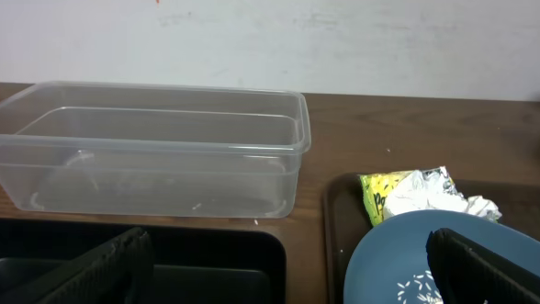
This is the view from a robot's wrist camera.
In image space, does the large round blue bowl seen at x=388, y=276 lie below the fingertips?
yes

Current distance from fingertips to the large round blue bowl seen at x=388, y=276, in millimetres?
199

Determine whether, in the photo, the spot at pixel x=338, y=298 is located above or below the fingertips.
below

